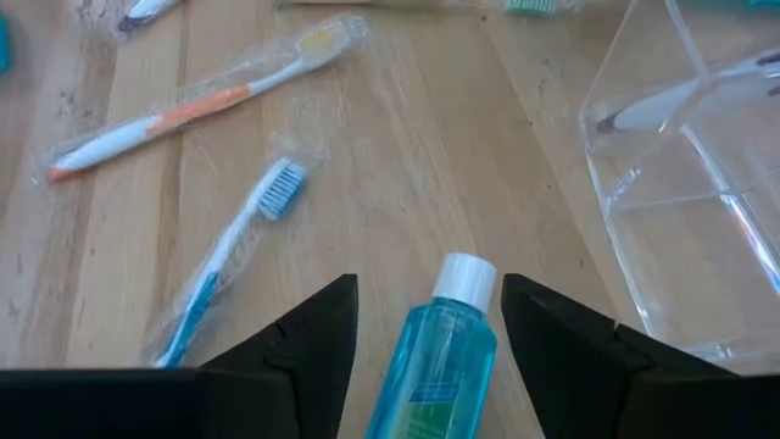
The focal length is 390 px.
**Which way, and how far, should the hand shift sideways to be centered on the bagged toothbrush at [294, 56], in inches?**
2.7 to the left

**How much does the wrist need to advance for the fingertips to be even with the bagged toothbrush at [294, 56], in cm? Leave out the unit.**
15.4

